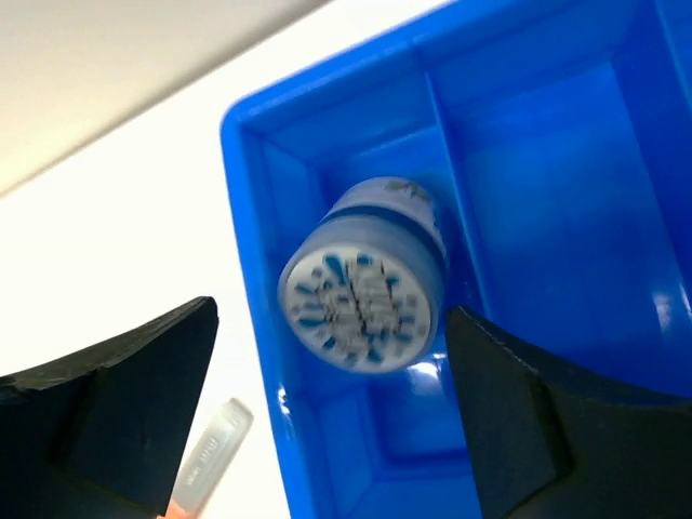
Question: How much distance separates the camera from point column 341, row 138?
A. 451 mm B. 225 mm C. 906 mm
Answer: B

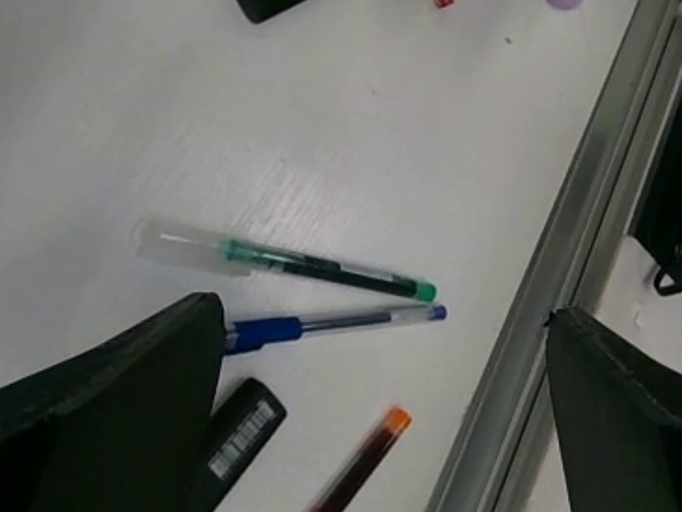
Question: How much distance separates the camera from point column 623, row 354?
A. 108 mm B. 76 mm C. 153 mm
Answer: A

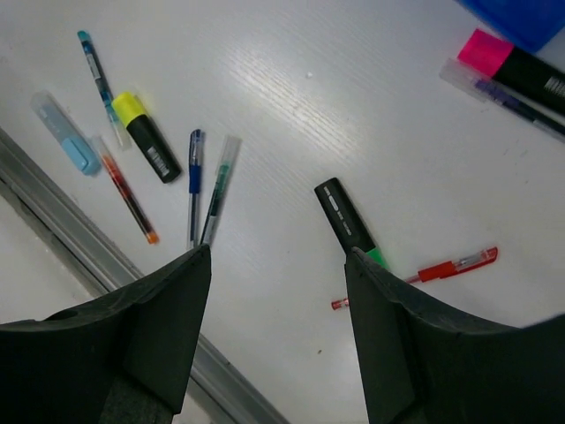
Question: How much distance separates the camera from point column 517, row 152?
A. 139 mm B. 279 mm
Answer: B

